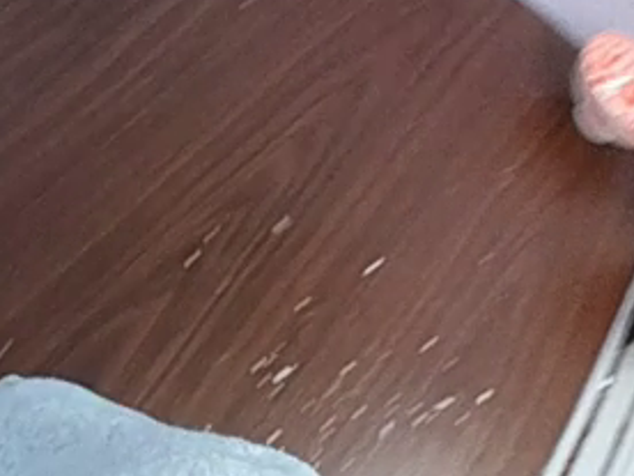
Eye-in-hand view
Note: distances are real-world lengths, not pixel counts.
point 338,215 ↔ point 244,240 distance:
7.2 cm
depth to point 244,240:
49.6 cm
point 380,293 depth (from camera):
51.5 cm
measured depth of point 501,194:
59.2 cm
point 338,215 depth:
53.0 cm
